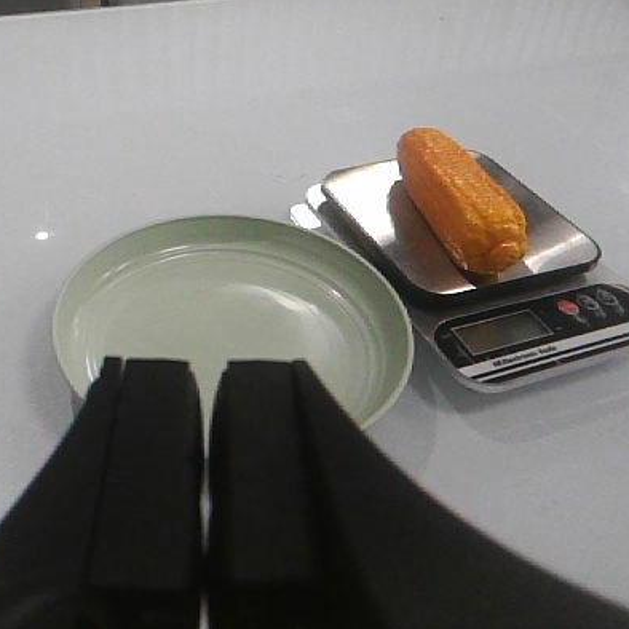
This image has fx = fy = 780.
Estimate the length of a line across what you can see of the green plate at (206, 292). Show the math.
Real span ≈ 19.6 cm
Edge pixels: (58, 301), (409, 330)
Apparent span = √((409 - 58)² + (330 - 301)²) = 352 px
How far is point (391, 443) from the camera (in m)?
0.40
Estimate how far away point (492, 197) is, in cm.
45.5
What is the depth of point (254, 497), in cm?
8.7
